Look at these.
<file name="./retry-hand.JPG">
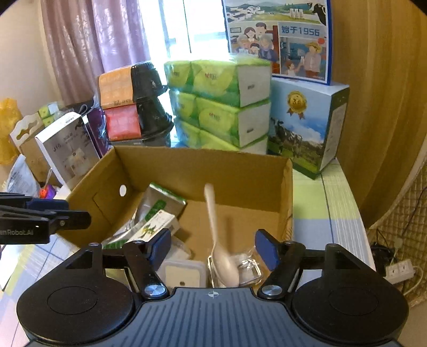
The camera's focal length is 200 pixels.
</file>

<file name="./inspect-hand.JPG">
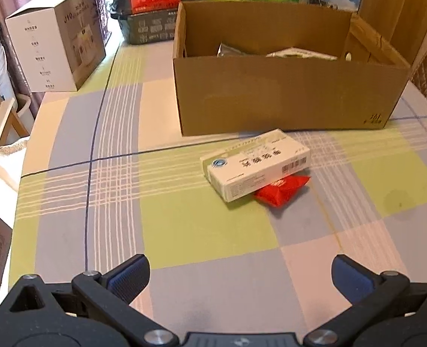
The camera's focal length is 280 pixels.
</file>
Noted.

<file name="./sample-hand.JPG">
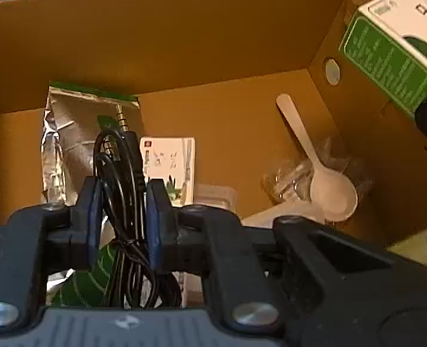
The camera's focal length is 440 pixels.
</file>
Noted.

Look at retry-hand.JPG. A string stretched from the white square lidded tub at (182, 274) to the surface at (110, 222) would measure 22 cm.
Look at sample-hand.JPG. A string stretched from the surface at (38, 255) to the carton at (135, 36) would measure 27 cm.
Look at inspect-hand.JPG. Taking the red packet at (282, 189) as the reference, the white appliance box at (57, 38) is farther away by 7 cm.
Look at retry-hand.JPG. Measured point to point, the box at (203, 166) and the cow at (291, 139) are 21 cm apart.
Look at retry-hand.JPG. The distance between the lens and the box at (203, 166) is 34 cm.
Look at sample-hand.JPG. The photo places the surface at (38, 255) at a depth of 8 cm.
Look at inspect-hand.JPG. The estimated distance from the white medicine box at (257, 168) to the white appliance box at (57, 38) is 40 cm.
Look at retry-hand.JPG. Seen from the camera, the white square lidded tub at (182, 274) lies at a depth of 24 cm.
